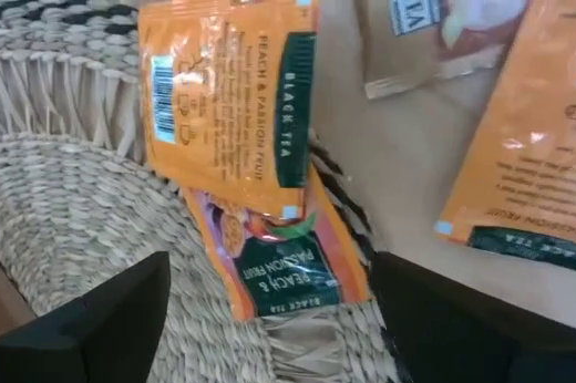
Question: Depth reading at the basket at [27, 189]? Tell me briefly.
Answer: Maybe 19.7 cm.

Question: Left or right: where is the basket at [27, 189] relative to the jaws? Tell me briefly.
Answer: Easy: left.

